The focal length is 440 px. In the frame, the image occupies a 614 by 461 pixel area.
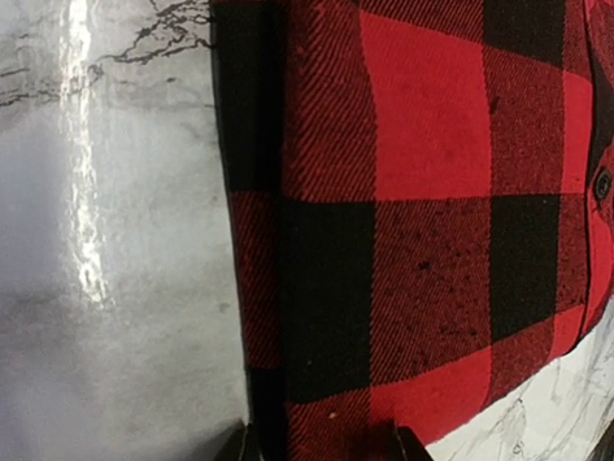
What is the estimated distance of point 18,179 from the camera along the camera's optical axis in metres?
0.064

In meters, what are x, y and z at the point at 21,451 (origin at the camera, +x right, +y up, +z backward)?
(-0.056, -0.044, -0.066)

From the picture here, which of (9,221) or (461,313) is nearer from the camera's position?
(9,221)

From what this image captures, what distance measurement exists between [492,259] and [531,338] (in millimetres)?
36

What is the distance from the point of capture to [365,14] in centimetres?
7.9

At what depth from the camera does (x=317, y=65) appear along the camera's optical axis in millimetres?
72

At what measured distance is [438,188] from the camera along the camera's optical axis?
93 millimetres

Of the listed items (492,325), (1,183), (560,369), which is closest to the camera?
(1,183)

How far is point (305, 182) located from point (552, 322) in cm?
10.3

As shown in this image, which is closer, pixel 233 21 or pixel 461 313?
pixel 233 21

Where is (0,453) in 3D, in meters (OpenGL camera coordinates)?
(-0.060, -0.044, -0.064)

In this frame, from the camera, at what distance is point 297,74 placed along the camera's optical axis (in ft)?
0.237

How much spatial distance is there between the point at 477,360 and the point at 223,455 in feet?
0.227

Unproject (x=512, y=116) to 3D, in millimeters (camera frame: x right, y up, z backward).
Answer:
(54, 30, -105)

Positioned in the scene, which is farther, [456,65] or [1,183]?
[456,65]

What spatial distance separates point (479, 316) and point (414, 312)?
24mm

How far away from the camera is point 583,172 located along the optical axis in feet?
0.422

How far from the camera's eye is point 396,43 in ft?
0.274

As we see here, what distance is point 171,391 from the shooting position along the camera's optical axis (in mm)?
85

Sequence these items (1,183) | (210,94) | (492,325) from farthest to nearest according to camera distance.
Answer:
(492,325), (210,94), (1,183)

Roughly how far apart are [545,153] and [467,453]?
0.127m

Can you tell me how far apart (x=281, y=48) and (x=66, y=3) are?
0.139ft

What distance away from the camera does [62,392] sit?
71 mm
